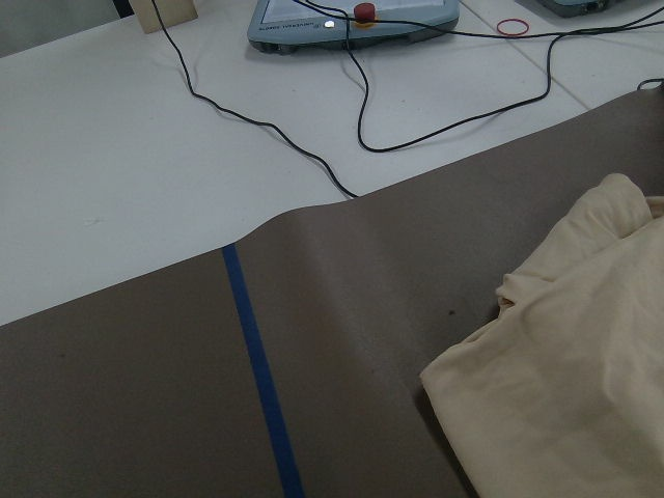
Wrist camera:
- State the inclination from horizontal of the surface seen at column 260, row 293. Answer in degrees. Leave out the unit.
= 1
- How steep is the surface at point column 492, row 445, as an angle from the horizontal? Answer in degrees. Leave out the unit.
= 7
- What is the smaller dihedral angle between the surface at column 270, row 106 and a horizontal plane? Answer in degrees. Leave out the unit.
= 0
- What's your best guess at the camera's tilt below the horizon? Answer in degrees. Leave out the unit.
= 52
